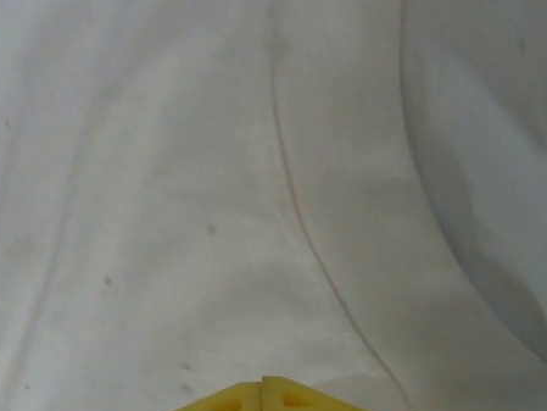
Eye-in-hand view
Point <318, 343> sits 111 millimeters from the camera.
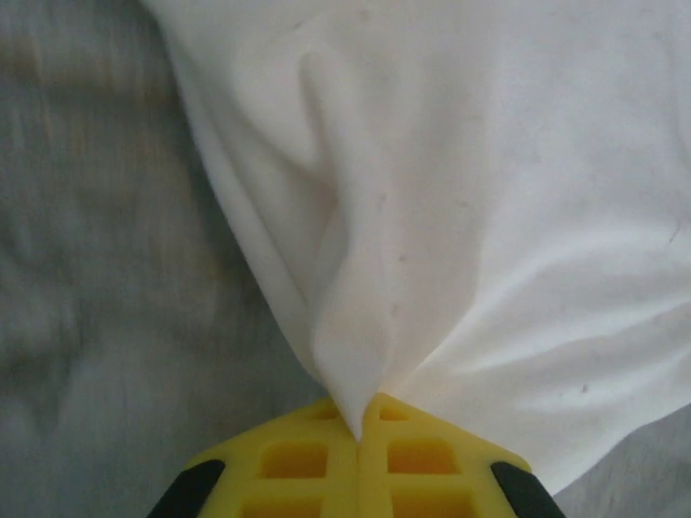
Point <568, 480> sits 127 millimeters from the camera.
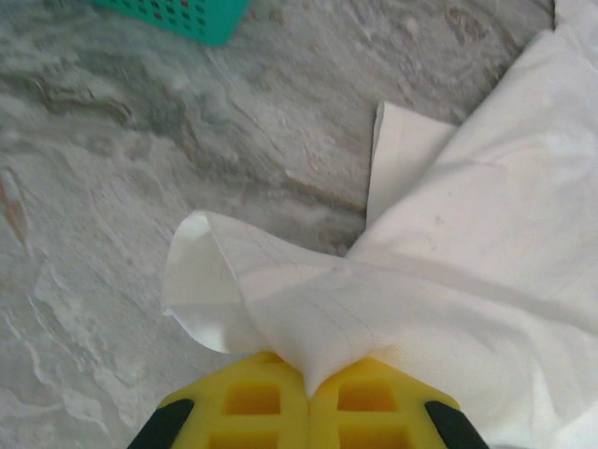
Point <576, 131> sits 368 millimeters from the camera.
